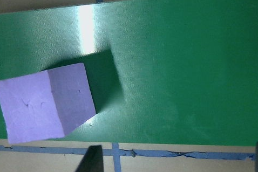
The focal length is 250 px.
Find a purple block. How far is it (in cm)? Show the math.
Location: (45, 102)
Endpoints: (39, 72), (54, 138)
Size in the image = √((54 - 39)² + (138 - 72)²) = 68 px
Physical size ≈ 6.0 cm
Distance = focal length × physical size / size in the image = 250 × 6.0 / 68 = 22.1 cm
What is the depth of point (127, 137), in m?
0.264
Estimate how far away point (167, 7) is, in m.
0.238
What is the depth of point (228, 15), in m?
0.227
